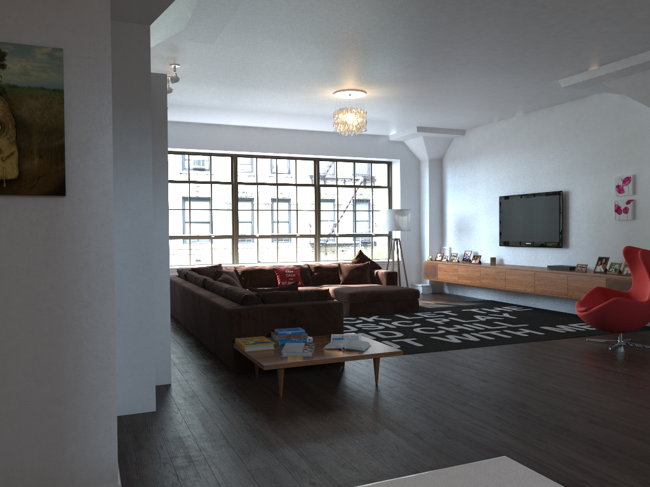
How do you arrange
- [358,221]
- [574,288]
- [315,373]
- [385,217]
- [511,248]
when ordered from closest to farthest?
[315,373]
[574,288]
[511,248]
[385,217]
[358,221]

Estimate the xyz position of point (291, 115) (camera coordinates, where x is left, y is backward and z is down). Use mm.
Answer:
(514, -8684, -1983)

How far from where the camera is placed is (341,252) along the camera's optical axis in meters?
10.7

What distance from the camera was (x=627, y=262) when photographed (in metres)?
5.97

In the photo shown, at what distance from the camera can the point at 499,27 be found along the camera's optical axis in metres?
5.02

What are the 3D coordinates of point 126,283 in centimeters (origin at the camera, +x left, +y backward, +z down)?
(129, -365, 26)

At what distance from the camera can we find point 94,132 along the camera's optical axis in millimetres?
2379

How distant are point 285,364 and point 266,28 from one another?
2969 millimetres

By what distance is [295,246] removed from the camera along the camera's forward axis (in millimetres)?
10361

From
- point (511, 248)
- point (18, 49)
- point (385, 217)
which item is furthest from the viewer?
point (385, 217)

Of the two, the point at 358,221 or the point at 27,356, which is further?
the point at 358,221

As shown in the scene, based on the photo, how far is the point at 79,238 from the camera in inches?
92.9

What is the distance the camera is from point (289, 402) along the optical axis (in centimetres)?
390

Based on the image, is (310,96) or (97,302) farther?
(310,96)

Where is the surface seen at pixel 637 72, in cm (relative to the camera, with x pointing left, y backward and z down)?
(-343, -618, -188)

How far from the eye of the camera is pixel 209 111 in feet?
27.6

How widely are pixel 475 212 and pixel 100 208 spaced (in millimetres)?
8309

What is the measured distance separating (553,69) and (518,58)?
666 millimetres

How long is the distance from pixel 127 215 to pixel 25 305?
1.43 m

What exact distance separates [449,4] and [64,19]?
10.3 ft

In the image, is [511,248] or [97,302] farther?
[511,248]

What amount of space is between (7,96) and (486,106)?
7150 mm

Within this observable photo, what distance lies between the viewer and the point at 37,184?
227cm
